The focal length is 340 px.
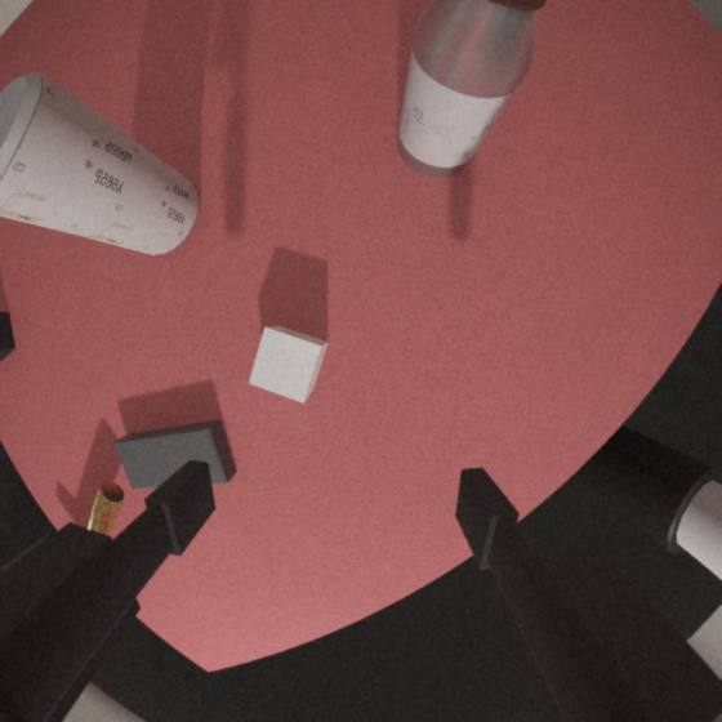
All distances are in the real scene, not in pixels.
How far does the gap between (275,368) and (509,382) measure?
0.429ft

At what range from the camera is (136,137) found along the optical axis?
16.6cm

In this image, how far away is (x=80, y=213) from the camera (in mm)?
91

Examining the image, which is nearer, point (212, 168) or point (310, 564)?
point (212, 168)

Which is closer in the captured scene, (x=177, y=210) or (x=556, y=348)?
(x=177, y=210)

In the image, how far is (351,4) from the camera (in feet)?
0.495

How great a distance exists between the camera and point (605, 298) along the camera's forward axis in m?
0.175

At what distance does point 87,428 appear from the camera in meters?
0.192

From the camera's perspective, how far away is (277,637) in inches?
8.31

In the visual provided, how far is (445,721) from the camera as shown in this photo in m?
1.333

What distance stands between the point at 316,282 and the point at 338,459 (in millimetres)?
101

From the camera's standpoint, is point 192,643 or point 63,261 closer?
point 63,261

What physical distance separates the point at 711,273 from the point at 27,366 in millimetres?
598

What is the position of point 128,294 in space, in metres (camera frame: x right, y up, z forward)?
(-0.152, 0.043, 0.180)

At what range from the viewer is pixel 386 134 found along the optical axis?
0.547 ft

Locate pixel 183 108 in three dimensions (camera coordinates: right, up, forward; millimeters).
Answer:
(-124, 176, 164)

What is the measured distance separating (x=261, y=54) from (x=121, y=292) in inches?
7.58
